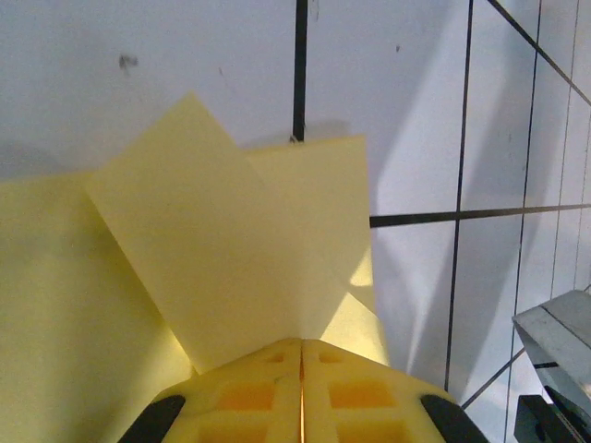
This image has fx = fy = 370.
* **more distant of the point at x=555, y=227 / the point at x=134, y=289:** the point at x=555, y=227
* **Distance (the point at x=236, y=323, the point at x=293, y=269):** 18 mm
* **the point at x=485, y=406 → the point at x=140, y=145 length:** 235 mm
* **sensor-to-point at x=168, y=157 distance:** 67 mm
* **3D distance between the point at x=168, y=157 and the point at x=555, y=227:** 328 mm
